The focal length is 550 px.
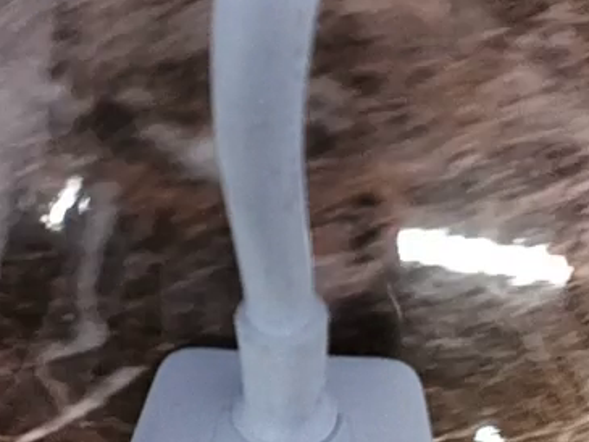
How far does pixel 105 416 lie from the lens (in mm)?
94

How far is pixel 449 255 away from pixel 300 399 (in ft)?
0.096

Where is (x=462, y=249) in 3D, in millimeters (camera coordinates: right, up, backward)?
(24, -4, -77)

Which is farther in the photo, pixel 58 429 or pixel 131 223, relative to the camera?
pixel 58 429

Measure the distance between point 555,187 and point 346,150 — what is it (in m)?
0.031

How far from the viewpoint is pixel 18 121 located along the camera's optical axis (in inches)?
2.46

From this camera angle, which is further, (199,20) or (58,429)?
(58,429)

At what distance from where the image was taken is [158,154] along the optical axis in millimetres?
66

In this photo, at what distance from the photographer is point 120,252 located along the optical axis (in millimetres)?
74

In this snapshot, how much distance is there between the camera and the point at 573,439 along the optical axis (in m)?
0.110

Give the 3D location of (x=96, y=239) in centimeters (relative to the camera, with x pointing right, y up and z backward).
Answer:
(-2.7, -0.3, -7.3)

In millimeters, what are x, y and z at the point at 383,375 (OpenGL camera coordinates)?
(14, -23, -82)

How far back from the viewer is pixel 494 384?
9.5cm

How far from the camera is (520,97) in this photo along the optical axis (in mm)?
65

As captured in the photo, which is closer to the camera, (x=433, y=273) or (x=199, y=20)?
(x=199, y=20)

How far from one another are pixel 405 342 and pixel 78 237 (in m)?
0.053

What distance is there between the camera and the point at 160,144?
6.6 centimetres

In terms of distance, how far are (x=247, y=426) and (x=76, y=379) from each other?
36 millimetres

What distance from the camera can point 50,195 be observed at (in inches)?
2.70

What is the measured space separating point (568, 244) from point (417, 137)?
0.032 metres
